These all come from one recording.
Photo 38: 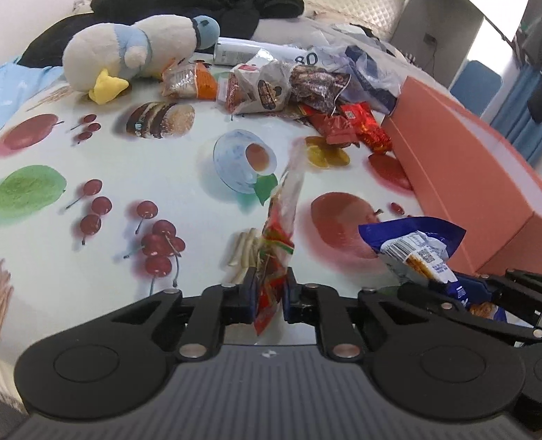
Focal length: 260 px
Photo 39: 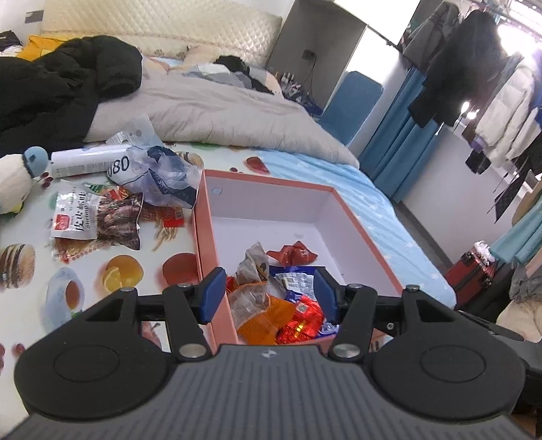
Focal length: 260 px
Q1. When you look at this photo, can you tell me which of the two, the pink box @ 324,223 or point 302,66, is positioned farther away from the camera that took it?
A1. That's point 302,66.

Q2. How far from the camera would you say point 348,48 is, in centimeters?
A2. Maybe 159.4 cm.

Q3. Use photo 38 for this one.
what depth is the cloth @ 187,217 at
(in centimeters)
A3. About 19.7 cm from the camera.

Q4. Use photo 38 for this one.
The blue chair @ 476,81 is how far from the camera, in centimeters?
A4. Maybe 118.3 cm.

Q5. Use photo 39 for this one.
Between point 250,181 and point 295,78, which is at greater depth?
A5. Farther: point 295,78

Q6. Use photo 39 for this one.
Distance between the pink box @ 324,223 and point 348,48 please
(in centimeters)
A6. Estimated: 169.9 cm.

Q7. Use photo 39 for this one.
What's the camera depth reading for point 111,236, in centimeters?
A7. I'd estimate 40.7 cm.

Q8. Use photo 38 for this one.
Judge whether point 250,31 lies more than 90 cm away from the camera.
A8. nope

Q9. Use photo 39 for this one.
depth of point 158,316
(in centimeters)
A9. It's 9.0 cm away.

